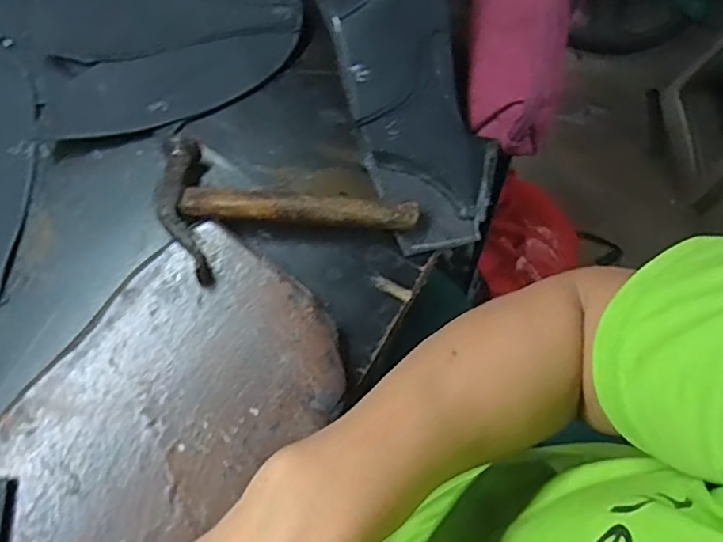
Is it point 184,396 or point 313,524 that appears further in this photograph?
point 184,396

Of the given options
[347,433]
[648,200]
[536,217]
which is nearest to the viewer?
[347,433]

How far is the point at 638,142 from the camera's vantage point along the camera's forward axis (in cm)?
134.3

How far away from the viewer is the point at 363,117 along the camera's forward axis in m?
0.450

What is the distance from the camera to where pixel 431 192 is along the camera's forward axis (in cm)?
45.0

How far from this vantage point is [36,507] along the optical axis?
36.1 centimetres

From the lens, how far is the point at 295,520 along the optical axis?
21.6 cm

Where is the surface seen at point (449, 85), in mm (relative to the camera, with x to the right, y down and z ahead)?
(65, -137, 452)

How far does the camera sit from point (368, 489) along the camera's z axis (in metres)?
0.230

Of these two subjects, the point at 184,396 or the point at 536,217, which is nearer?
the point at 184,396

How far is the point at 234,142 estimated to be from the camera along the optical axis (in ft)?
1.572

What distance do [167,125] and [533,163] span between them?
1040mm

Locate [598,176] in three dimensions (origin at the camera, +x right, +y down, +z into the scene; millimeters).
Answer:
(529, -209, 1352)

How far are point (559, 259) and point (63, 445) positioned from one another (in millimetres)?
869

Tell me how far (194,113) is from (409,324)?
258 mm

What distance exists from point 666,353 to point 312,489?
153 mm

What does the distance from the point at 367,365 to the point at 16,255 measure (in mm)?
268

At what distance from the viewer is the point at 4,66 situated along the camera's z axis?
1.547ft

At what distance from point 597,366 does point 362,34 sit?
29.2 centimetres

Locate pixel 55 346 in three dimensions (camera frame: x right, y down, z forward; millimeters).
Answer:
(-216, 55, 418)

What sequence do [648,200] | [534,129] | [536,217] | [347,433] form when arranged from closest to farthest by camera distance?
[347,433], [534,129], [536,217], [648,200]

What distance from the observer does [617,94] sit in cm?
135.8

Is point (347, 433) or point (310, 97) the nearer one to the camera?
point (347, 433)
